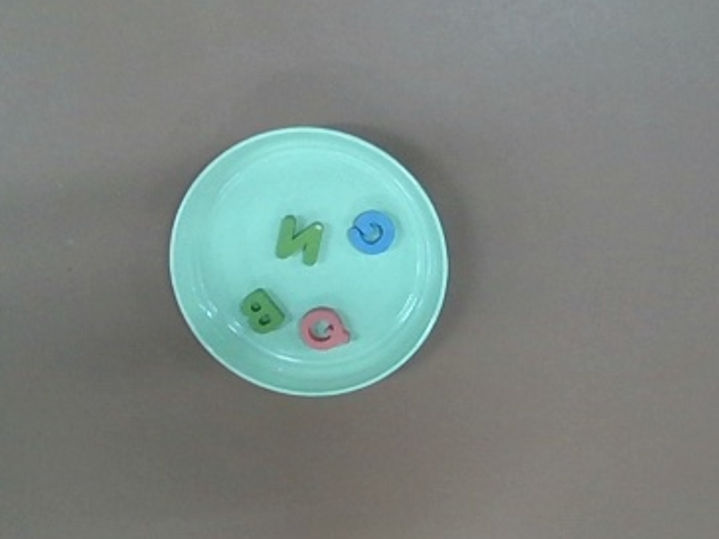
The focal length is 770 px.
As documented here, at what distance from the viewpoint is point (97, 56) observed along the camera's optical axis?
0.55 m

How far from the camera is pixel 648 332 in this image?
22.28 inches

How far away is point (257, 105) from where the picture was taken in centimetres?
54.9

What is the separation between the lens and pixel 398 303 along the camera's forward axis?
57.2 centimetres

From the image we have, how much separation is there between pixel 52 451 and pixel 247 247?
0.800 feet

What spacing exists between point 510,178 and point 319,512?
313 millimetres

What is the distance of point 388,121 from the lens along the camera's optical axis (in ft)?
1.78

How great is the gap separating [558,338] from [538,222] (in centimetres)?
9.2

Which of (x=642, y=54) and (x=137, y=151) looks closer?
(x=642, y=54)

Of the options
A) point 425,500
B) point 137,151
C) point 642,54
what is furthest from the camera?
point 425,500

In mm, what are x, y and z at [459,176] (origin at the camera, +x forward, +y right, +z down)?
(549, 72, -67)

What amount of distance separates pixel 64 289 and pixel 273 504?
0.781 ft

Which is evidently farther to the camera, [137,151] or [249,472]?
[249,472]

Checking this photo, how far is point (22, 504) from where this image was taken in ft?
2.14

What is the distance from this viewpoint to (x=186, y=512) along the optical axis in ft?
2.10

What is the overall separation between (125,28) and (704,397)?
50.6cm

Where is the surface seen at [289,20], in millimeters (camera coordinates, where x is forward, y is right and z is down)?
(531, -47, -170)

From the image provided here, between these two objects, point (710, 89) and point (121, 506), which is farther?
point (121, 506)

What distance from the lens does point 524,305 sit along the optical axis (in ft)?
1.87

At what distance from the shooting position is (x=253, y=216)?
0.56 meters

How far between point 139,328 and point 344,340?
6.28 inches

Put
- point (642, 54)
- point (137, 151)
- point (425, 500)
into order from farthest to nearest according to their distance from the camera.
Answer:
point (425, 500) > point (137, 151) > point (642, 54)

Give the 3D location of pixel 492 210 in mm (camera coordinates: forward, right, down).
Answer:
(553, 97, -43)
